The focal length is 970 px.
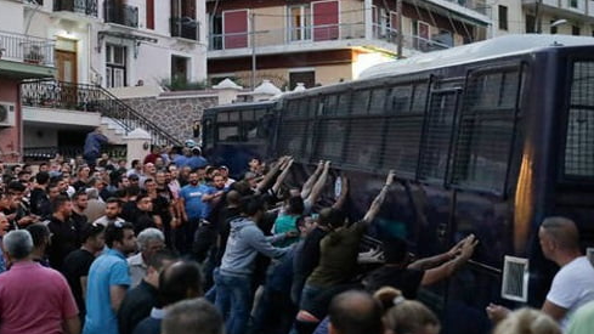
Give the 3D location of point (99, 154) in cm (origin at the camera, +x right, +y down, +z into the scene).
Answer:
(-598, -37, 2922)

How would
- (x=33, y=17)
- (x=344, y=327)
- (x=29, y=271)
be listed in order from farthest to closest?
1. (x=33, y=17)
2. (x=29, y=271)
3. (x=344, y=327)

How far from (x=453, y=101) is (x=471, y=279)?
7.05 ft

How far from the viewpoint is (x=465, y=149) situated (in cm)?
921

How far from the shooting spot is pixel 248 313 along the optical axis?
11.0 m

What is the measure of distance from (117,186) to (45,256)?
23.9 feet

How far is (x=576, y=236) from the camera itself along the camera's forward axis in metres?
6.35

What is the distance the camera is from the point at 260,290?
11441 millimetres

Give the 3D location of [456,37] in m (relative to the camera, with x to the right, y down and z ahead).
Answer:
(8.83, -7.22, 54.40)

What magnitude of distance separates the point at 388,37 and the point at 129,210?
116 feet

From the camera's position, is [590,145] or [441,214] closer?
[590,145]

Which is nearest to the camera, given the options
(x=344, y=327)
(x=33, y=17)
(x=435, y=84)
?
(x=344, y=327)

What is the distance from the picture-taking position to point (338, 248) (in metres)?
8.55

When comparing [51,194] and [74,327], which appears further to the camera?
[51,194]

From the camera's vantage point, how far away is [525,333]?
3.64 meters

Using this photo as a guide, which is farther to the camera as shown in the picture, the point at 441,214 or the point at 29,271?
the point at 441,214

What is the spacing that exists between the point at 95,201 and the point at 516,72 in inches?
236

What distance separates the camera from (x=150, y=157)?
23.0 m

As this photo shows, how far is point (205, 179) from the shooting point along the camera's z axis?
60.3ft

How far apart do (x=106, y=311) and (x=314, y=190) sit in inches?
277

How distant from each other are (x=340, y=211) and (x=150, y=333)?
3.41 metres

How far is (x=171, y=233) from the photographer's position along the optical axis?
53.1 ft

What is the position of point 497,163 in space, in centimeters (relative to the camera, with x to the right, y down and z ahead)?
(171, -3, 837)
